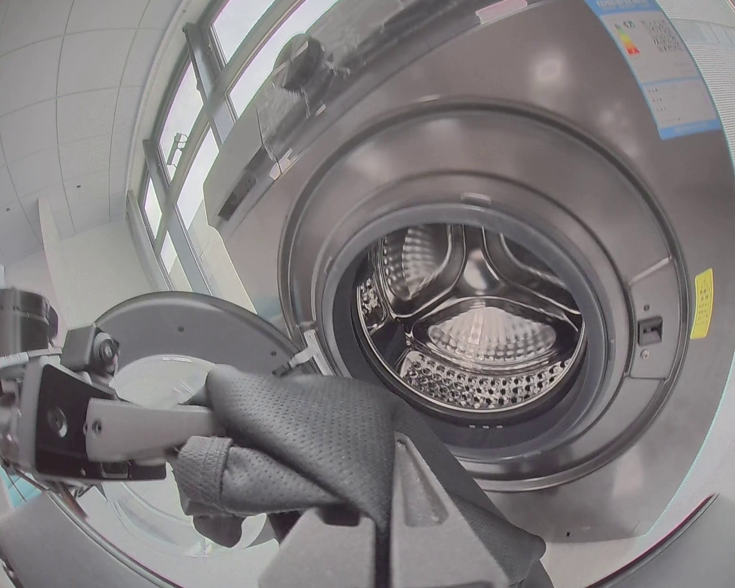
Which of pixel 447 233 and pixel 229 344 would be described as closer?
pixel 229 344

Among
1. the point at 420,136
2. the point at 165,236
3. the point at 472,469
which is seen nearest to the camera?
the point at 420,136

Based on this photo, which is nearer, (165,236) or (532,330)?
(532,330)

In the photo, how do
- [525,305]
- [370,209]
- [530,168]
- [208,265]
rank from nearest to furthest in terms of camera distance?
[530,168] → [370,209] → [525,305] → [208,265]

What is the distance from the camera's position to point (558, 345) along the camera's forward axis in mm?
412

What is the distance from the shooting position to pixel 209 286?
7.597 ft

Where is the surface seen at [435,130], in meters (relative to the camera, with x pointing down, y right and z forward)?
(-0.124, 0.051, 0.159)

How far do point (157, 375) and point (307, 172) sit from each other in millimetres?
313

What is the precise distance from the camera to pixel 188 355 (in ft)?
0.890

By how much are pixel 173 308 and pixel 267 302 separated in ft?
0.465

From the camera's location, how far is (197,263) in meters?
2.329

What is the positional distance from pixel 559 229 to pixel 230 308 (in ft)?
1.199

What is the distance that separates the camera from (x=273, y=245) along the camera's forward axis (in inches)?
12.03

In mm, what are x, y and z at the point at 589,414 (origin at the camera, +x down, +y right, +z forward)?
(114, 212, 162)

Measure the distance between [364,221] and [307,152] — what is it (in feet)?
0.300

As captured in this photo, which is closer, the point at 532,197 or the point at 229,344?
the point at 532,197

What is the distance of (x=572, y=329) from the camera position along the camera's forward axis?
387 millimetres

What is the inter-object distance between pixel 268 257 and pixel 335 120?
0.198m

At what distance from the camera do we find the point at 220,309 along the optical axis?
11.53 inches

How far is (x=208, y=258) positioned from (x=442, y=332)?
2.329 metres

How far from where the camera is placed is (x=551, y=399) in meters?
0.235

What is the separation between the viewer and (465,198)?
16.9cm

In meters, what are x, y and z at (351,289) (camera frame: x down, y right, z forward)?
(-0.006, -0.021, 0.326)
